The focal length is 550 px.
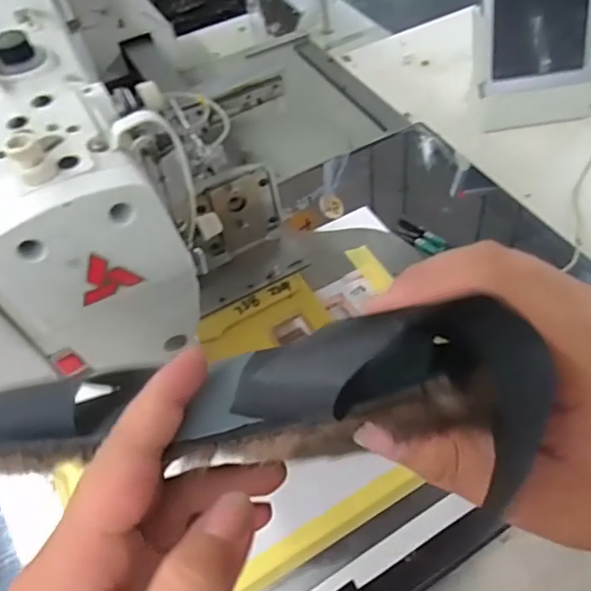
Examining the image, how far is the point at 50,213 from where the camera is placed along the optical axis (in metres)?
0.304

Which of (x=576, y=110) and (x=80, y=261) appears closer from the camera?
(x=80, y=261)

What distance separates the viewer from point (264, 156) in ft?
2.380

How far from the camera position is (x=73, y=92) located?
14.67 inches

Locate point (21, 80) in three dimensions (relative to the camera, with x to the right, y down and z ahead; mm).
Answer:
(-179, -142, 383)

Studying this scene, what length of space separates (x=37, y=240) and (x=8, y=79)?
0.470 ft

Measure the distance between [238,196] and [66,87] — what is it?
0.621ft

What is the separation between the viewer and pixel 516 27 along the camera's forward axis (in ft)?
2.172

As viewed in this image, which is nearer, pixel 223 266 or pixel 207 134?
pixel 223 266

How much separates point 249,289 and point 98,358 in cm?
18.5

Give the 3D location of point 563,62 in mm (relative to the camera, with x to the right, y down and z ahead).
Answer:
(352, -307, 689)

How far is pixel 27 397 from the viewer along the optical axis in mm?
245

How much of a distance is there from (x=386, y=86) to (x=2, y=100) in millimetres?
585

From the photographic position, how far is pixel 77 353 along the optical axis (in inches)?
15.24

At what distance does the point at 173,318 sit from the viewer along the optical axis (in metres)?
0.405

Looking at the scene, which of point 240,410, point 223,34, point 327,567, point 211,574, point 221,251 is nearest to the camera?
point 211,574

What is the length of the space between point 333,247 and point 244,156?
0.657 ft

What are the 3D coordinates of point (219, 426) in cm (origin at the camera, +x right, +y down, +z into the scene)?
(-2.6, 4.6, 19.9)

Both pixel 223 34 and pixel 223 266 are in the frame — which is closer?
pixel 223 266

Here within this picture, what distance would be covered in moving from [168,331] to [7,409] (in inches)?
7.14

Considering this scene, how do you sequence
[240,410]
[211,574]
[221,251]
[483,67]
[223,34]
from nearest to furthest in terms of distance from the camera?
[211,574]
[240,410]
[221,251]
[483,67]
[223,34]

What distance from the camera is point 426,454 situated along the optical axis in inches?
7.02

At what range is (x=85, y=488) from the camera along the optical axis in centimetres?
18.0
